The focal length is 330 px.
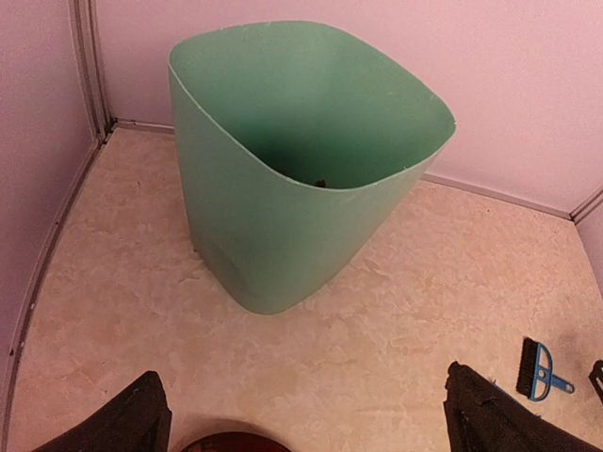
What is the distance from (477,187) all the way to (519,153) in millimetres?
124

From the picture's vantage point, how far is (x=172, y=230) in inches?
16.88

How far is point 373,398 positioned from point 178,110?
0.372m

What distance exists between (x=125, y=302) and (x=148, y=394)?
323mm

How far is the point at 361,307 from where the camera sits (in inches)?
16.95

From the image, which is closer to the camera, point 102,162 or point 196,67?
point 196,67

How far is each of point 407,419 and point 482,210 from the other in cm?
44.2

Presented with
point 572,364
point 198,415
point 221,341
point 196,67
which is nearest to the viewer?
point 196,67

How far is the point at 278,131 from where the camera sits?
414mm

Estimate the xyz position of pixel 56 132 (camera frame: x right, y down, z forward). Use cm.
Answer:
(-36.7, -14.0, 38.8)

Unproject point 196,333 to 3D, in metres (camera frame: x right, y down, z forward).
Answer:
(-0.123, 0.125, 0.361)

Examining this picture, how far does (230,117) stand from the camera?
0.354m

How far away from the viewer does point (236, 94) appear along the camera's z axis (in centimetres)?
33.5

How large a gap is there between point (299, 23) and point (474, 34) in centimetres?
28.4

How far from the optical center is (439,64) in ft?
1.457

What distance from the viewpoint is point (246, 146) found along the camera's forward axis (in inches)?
16.08

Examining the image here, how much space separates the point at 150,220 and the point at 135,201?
0.043 m

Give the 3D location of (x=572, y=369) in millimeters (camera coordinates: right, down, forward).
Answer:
(512, 271, 443)

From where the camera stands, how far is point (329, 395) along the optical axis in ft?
1.163

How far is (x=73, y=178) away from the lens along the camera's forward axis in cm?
46.6

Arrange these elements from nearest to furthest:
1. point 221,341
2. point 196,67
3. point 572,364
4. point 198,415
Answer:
1. point 196,67
2. point 198,415
3. point 221,341
4. point 572,364

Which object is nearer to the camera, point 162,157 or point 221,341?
point 221,341

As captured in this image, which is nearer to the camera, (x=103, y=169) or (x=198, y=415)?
(x=198, y=415)
